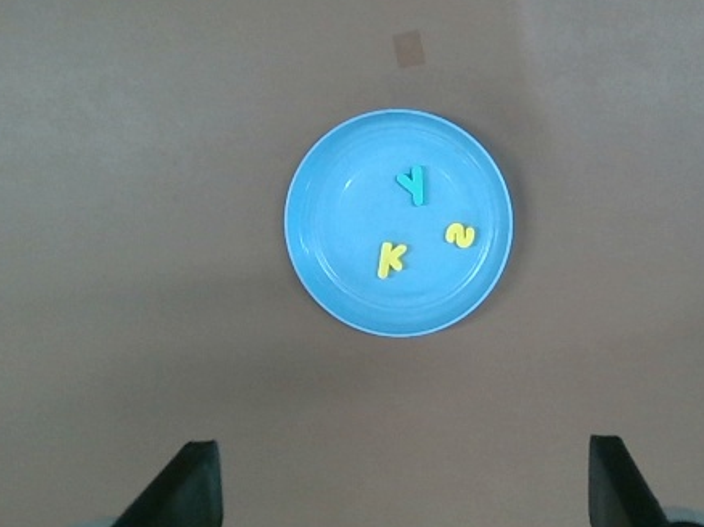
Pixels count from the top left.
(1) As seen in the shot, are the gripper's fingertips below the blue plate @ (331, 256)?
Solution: yes
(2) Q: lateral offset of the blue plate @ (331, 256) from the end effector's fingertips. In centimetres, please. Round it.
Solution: left 9 centimeters
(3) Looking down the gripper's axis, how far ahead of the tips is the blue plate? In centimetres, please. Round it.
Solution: about 40 centimeters
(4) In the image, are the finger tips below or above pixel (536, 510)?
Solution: above
